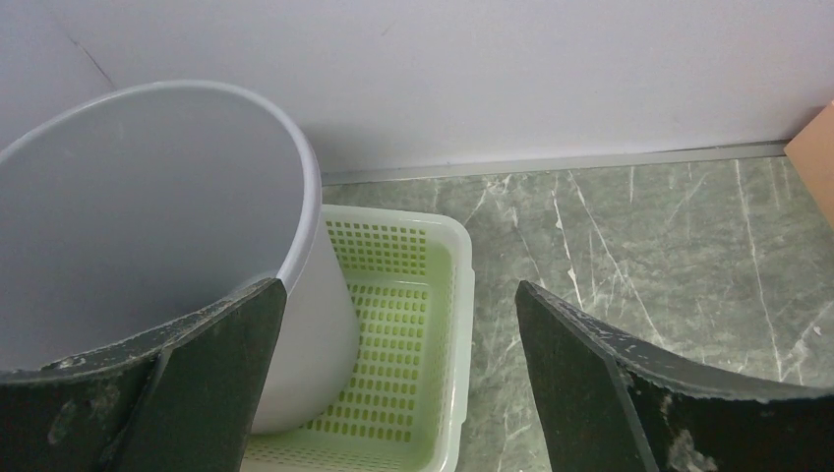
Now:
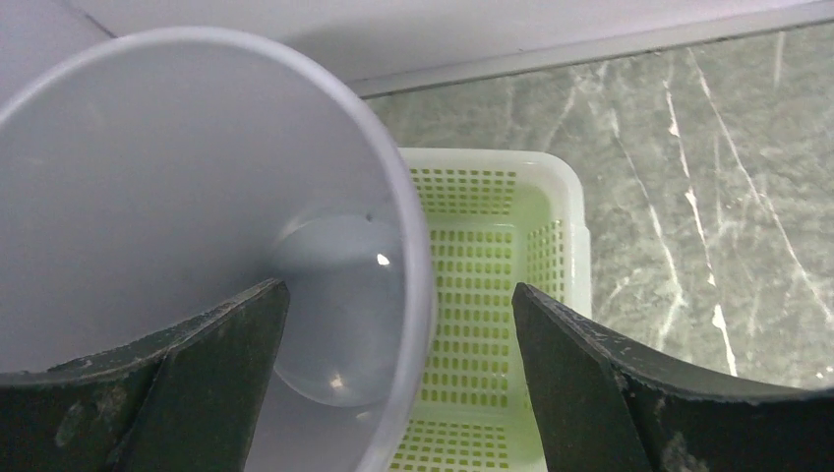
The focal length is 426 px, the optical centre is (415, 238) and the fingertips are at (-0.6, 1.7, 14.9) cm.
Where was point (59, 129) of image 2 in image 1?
[95, 137]
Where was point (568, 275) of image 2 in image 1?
[456, 316]
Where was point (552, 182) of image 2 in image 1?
[451, 238]
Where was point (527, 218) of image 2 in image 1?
[437, 276]
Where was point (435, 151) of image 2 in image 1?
[364, 210]
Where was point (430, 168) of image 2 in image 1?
[359, 223]
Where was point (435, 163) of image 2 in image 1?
[363, 219]
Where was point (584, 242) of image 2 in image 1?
[469, 283]
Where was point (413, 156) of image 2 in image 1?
[346, 212]
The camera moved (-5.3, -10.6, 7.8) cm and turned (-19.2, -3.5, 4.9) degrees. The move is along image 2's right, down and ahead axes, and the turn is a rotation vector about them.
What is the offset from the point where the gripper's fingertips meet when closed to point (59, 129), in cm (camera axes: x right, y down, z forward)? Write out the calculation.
Match in image 1: (95, 137)
Lens distortion: small
With the camera's turn undone = (95, 137) rotated by (19.2, 3.5, -4.9) degrees = (80, 7)
Parallax in y = 7 - 129 = -122 px
Pixels from centre = 7 - 238 = -231 px
Depth = (focal length * move down - pixels from centre * move ahead) / parallax = (426 * (-10.6) - (-231) * 7.8) / (-122) = (-4515.6 - (-1801.8)) / (-122) = -2713.8 / (-122) = 22.2 cm
Right of the camera ~ -18.9 cm
Down from the camera ~ -5.8 cm
Offset = (right, down, depth) - fingertips = (-18.9, -5.8, 22.2) - (-0.6, 1.7, 14.9) = (-18.3, -7.5, 7.3) cm
Would the fingertips close on that exact spot? no
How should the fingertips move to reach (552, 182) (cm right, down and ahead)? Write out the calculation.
Match in image 1: (451, 238)
Lens distortion: small
With the camera's turn undone = (451, 238) rotated by (19.2, 3.5, -4.9) degrees = (474, 85)
Parallax in y = 85 - 182 = -97 px
Pixels from centre = 85 - 238 = -153 px
Depth = (focal length * move down - pixels from centre * move ahead) / parallax = (426 * (-10.6) - (-153) * 7.8) / (-97) = (-4515.6 - (-1193.4)) / (-97) = -3322.2 / (-97) = 34.2 cm
Right of the camera = (x - centre x) * depth / focal length = (552 - 415) * 34.2 / 426 = 11.0 cm
Down from the camera = (y - centre y) * depth / focal length = (182 - 238) * 34.2 / 426 = -4.5 cm
Offset = (right, down, depth) - fingertips = (11.0, -4.5, 34.2) - (-0.6, 1.7, 14.9) = (11.6, -6.2, 19.3) cm
Would the fingertips close on that exact spot? no
